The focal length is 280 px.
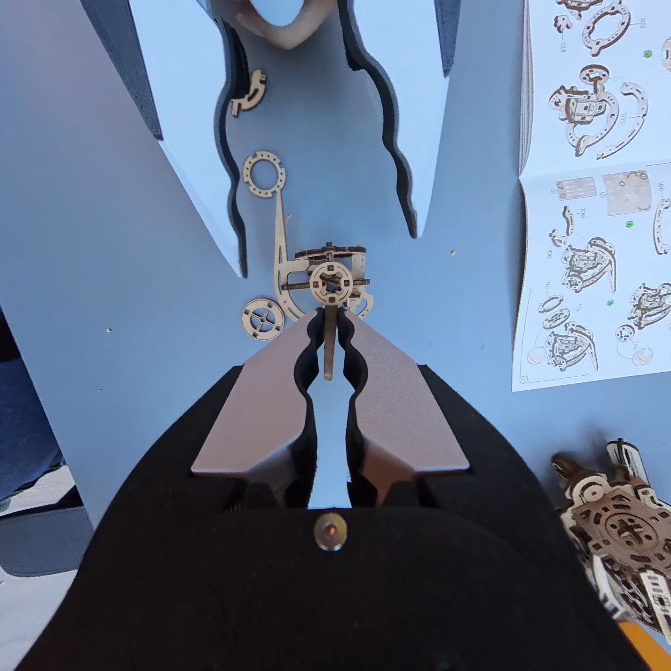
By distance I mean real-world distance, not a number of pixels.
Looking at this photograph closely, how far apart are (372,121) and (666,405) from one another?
311 millimetres

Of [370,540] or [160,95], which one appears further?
[160,95]

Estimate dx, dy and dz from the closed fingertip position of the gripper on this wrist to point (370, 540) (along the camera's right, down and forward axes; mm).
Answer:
(8, 49, -104)

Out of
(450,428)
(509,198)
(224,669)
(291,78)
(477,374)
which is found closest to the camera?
(224,669)

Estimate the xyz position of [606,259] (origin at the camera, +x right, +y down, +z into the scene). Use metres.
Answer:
(0.179, -0.051, 0.186)

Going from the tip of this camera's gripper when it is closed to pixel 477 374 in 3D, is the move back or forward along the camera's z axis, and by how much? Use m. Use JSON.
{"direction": "forward", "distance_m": 0.061}

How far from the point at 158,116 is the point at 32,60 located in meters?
0.146

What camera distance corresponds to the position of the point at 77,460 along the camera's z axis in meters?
0.218

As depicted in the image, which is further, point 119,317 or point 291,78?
point 119,317

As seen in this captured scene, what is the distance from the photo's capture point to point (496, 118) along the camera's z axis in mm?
172

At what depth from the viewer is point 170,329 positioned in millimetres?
197

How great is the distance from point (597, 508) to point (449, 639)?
0.251m

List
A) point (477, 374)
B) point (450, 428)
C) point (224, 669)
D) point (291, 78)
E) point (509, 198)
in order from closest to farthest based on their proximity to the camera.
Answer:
point (224, 669)
point (450, 428)
point (291, 78)
point (509, 198)
point (477, 374)

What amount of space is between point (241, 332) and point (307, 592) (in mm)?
173

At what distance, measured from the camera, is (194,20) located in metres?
0.084

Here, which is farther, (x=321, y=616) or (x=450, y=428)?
(x=450, y=428)

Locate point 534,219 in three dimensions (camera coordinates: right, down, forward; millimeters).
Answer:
(126, -73, 178)

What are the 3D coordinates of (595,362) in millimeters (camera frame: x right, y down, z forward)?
(197, 21, 213)

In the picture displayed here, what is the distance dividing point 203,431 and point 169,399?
0.165 m

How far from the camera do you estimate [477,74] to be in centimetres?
16.6

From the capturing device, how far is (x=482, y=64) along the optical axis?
16.5 cm

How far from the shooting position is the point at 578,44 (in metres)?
0.159

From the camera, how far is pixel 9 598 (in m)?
1.145

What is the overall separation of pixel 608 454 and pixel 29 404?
488 millimetres

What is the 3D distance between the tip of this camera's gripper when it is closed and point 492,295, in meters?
0.123

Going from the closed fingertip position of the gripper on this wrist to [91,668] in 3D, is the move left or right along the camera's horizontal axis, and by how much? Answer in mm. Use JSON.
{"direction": "left", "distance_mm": 30}

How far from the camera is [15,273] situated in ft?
0.603
